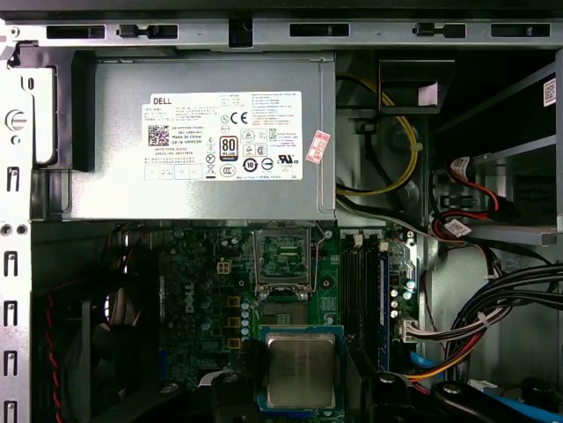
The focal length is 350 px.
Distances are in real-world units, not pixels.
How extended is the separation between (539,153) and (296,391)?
0.182 m

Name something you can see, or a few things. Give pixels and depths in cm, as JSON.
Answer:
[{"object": "CPU socket", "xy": [284, 258], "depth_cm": 30.9}, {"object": "power supply", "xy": [193, 132], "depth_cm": 16.8}]

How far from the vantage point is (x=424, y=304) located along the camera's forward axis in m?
0.317

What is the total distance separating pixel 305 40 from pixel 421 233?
0.201m

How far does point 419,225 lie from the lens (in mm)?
299

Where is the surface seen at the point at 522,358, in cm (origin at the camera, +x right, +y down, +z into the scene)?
(22.6, 13.3, 32.2)

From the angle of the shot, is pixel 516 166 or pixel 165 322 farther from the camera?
pixel 165 322

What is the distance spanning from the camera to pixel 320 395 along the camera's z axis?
0.149 metres

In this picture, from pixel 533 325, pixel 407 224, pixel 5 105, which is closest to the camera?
pixel 5 105

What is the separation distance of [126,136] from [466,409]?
6.79 inches

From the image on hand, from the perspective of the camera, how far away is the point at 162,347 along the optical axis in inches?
12.13

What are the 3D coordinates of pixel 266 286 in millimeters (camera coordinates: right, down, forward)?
(-14, 62, 305)

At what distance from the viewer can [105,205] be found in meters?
0.168

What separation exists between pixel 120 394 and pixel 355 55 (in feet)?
0.780

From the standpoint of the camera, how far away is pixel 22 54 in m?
0.158

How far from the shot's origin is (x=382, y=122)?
31.9 centimetres

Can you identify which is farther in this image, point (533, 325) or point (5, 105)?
point (533, 325)

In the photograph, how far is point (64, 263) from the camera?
0.598 feet
